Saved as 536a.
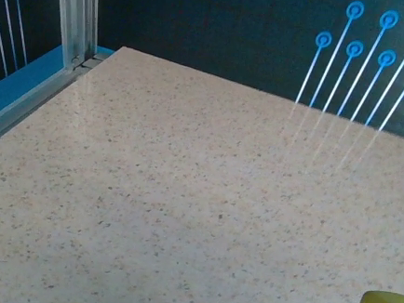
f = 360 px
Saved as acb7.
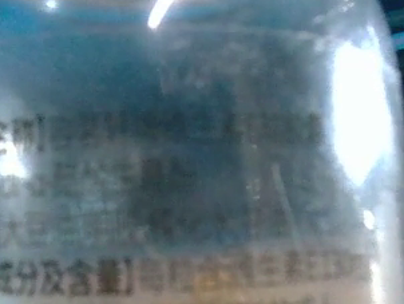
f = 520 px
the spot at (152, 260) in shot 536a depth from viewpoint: 264 millimetres.
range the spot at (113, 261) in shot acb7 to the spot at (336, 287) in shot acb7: 22 millimetres.
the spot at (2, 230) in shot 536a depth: 256 millimetres.
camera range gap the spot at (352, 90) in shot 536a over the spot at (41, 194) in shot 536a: 183 millimetres.
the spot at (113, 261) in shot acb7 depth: 46 millimetres.
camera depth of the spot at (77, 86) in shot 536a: 427 millimetres.
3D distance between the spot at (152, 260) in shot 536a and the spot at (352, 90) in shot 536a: 343 millimetres.
